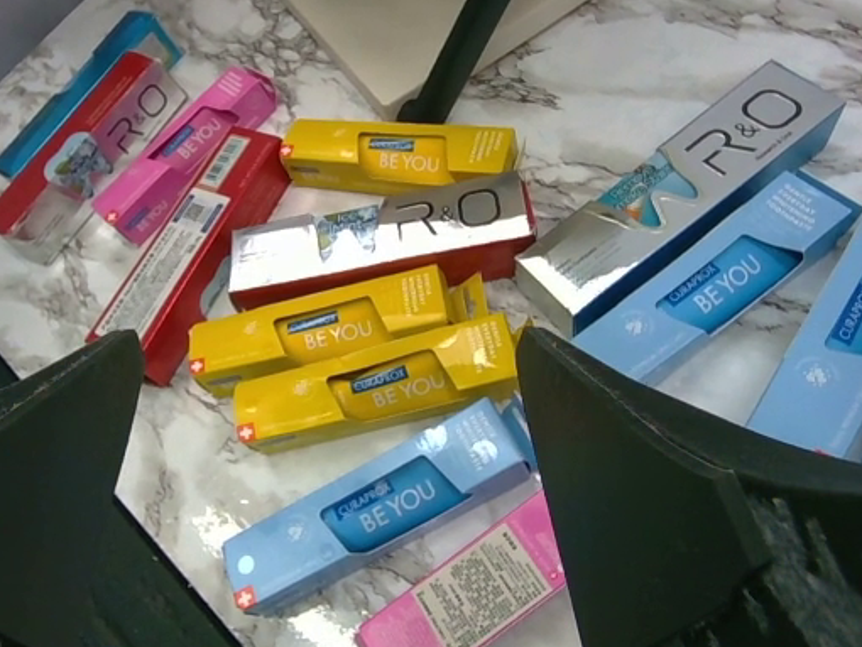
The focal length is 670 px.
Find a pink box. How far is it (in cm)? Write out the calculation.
Location: (136, 203)
Edge pixels: (117, 230), (268, 79)
Apparent span = √((268 − 117)² + (230 − 79)²) = 214 px
Actual span ≈ 16.4 cm
Depth = focal length × actual span / apparent span = 670 × 16.4 / 214 = 51.3 cm
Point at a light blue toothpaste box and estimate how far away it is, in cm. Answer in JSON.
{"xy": [818, 404], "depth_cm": 28.5}
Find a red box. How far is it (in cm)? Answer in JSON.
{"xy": [169, 291], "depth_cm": 42.7}
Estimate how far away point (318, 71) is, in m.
0.547
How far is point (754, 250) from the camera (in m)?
0.336
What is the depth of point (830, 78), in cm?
39.5
